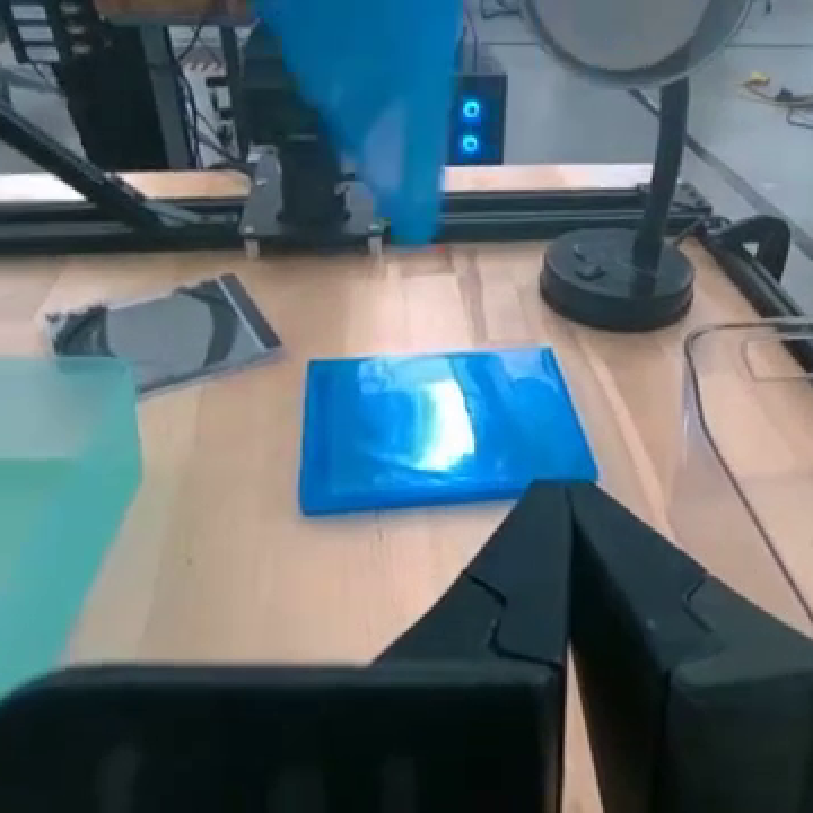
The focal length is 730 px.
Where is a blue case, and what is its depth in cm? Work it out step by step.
Location: (436, 430)
Opposite edges: (302, 438), (580, 423)
Apparent size = √((580 - 302)² + (438 - 423)²) = 278 px
True size ≈ 17.3 cm
Distance = focal length × true size / apparent size = 730 × 17.3 / 278 = 45.4 cm
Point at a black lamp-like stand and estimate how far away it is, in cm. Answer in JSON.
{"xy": [617, 283], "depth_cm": 57.6}
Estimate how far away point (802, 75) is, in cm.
429.7
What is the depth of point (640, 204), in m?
0.736
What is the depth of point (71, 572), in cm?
34.1
